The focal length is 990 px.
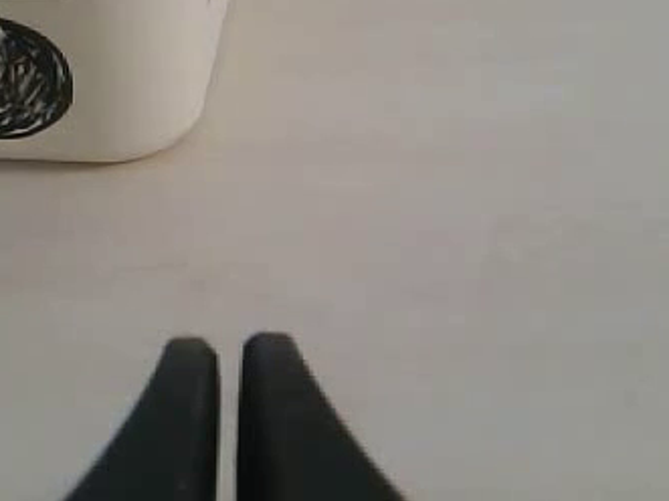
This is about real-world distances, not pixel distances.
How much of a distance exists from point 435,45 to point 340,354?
0.246m

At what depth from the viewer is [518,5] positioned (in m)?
0.599

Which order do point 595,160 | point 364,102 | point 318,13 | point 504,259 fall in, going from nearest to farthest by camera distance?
point 504,259 → point 595,160 → point 364,102 → point 318,13

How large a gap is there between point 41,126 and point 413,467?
228mm

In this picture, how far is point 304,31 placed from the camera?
57.3 centimetres

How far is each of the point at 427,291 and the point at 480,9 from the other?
25.6 cm

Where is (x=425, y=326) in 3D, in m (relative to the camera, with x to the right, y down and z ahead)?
(0.034, 0.028, 0.390)

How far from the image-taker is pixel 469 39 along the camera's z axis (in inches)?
22.36

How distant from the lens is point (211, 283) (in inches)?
15.98

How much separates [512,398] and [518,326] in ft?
0.121

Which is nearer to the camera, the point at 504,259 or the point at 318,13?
the point at 504,259

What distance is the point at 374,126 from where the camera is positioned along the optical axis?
0.497m

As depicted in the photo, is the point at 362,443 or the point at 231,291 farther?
the point at 231,291

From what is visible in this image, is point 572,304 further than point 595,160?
No

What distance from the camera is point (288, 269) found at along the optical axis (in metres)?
0.413

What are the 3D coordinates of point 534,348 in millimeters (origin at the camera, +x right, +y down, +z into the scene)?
(73, 35, 383)

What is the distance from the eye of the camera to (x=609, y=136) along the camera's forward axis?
49.2cm

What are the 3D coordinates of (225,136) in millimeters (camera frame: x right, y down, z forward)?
(-54, -56, 488)

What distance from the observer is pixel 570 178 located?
1.528ft

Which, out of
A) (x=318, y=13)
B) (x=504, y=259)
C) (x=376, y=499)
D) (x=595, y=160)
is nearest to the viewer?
(x=376, y=499)

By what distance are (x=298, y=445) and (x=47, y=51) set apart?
36.0 centimetres

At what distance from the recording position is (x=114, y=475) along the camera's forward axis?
8.5 cm

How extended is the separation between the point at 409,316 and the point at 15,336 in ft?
0.499
